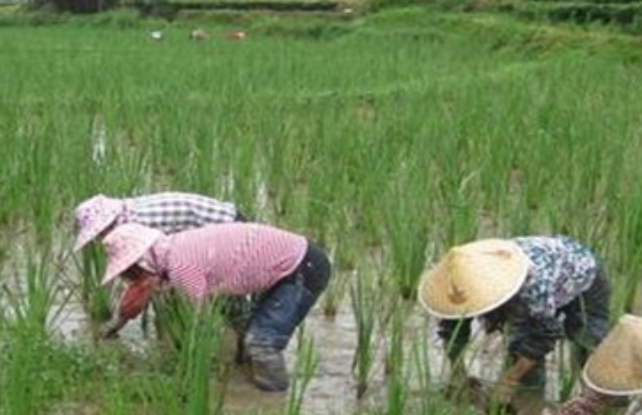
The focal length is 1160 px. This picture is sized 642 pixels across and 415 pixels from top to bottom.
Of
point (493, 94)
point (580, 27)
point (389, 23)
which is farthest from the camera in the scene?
point (389, 23)

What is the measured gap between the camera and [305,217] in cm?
545

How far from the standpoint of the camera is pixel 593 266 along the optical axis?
3661 millimetres

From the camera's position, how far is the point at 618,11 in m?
18.8

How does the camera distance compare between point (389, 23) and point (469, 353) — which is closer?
point (469, 353)

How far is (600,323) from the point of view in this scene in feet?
12.3

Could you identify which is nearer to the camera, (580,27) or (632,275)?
(632,275)

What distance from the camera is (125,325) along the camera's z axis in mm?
3985

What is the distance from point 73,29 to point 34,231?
21.0m

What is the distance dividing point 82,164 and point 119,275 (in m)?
2.02

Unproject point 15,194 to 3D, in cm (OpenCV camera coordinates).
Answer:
(-137, -6, 510)

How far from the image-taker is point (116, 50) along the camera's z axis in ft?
53.0

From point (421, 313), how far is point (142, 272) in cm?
127

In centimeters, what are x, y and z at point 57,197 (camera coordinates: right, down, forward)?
(-118, -4, 513)

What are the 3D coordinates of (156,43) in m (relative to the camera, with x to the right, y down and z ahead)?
(-2.62, -2.62, 18.42)

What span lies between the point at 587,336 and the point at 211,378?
1.17 m

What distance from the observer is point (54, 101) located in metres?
8.22

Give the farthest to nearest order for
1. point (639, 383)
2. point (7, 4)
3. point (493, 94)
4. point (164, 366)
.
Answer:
point (7, 4)
point (493, 94)
point (164, 366)
point (639, 383)

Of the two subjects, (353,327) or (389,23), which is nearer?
(353,327)

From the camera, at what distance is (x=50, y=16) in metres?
29.3

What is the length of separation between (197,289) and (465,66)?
10327mm

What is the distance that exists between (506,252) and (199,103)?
5515 millimetres

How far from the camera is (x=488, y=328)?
3.65 meters
